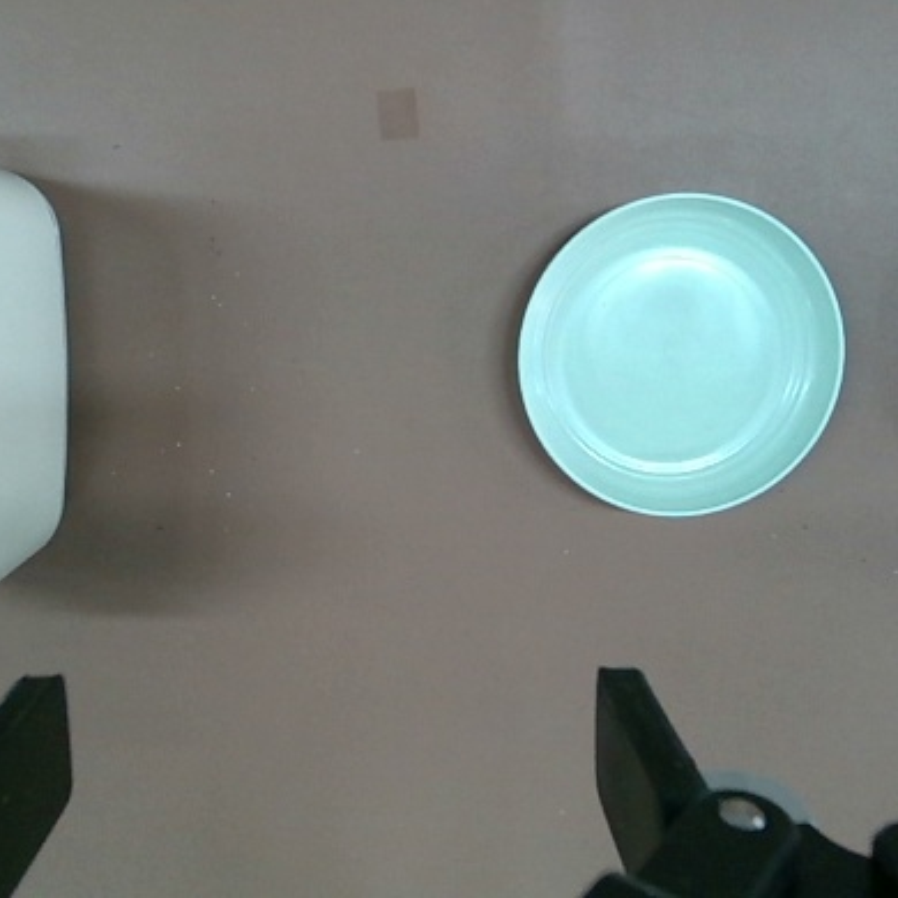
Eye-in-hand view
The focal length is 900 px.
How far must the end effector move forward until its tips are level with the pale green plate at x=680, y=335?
40.0 cm
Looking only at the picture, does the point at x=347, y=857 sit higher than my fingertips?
No
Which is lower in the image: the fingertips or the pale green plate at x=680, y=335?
The fingertips
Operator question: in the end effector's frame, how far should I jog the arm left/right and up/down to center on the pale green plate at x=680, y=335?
Right by 18.9 cm; up by 4.0 cm
